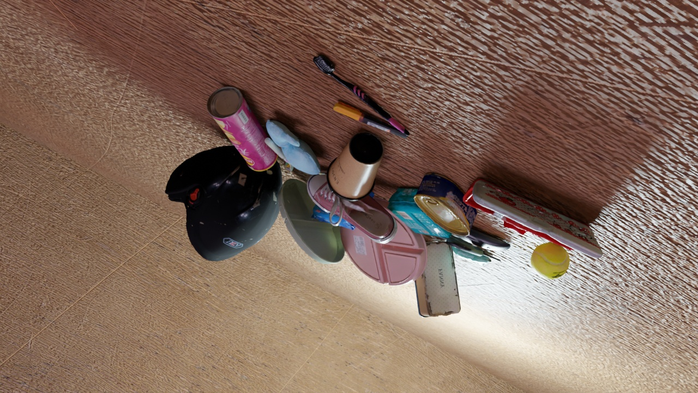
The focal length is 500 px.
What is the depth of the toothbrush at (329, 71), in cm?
72.4
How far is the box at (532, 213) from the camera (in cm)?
78.1
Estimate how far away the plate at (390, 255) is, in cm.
114.4
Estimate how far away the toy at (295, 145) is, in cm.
98.5
